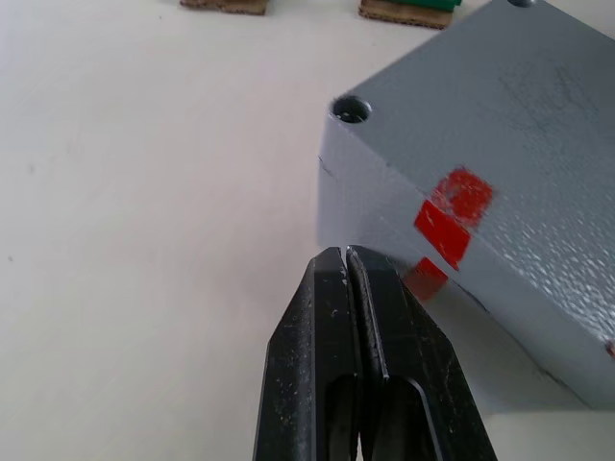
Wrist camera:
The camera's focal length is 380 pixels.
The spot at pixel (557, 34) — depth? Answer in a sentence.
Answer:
The spot at pixel (557, 34) lies at roughly 9.3 cm from the camera.
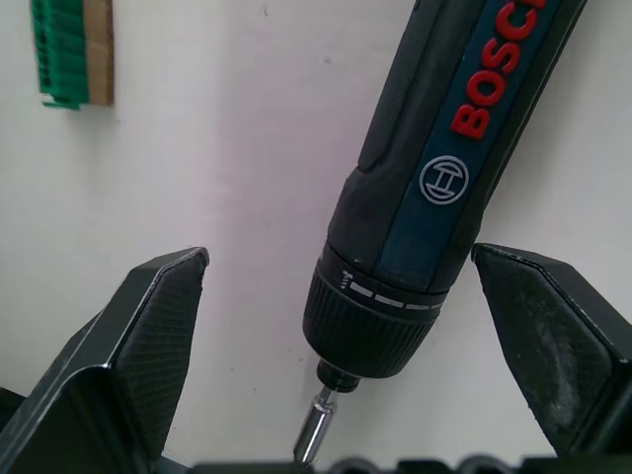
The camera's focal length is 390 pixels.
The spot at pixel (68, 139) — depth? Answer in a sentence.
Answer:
The spot at pixel (68, 139) lies at roughly 15.5 cm from the camera.
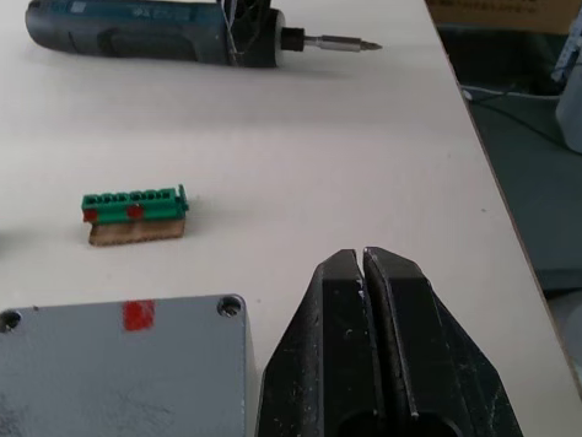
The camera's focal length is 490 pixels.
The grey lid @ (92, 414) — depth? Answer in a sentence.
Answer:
The grey lid @ (92, 414) lies at roughly 12.9 cm from the camera.
